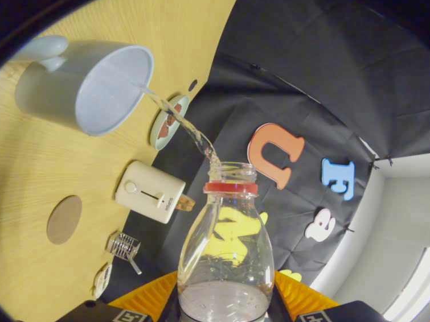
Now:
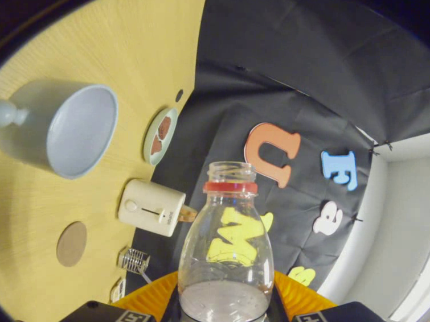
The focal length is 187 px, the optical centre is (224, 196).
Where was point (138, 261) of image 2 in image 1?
[127, 247]
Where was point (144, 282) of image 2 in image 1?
[132, 270]
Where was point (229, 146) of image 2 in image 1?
[233, 142]
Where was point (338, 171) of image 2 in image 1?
[337, 180]
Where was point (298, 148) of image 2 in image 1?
[301, 152]
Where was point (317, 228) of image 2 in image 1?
[309, 234]
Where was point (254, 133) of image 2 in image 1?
[260, 133]
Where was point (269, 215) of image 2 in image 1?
[264, 215]
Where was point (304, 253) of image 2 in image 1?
[293, 257]
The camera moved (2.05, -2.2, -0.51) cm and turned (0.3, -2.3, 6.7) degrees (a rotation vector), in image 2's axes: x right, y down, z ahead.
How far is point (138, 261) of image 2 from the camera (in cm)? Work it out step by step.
In image 1: (127, 247)
Lens distortion: too large to triangulate
Depth ≈ 51.9 cm
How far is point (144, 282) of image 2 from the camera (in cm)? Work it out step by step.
In image 1: (132, 270)
Lens distortion: too large to triangulate
Depth ≈ 82.4 cm
